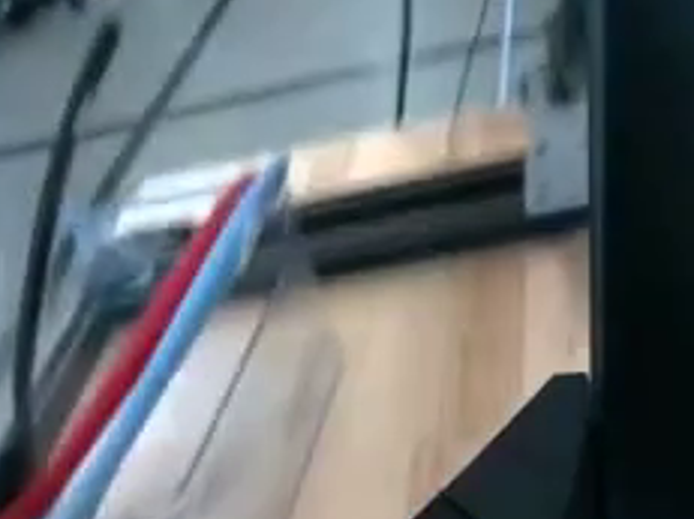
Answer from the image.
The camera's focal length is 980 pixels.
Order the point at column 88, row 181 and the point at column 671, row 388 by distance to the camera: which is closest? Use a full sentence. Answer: When the point at column 88, row 181 and the point at column 671, row 388 are compared by distance to the camera, the closer is the point at column 671, row 388.
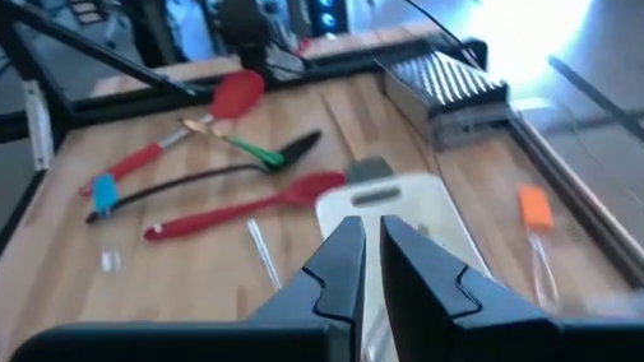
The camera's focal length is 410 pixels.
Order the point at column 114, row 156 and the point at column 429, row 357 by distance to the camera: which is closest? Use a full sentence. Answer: When the point at column 114, row 156 and the point at column 429, row 357 are compared by distance to the camera, the closer is the point at column 429, row 357.
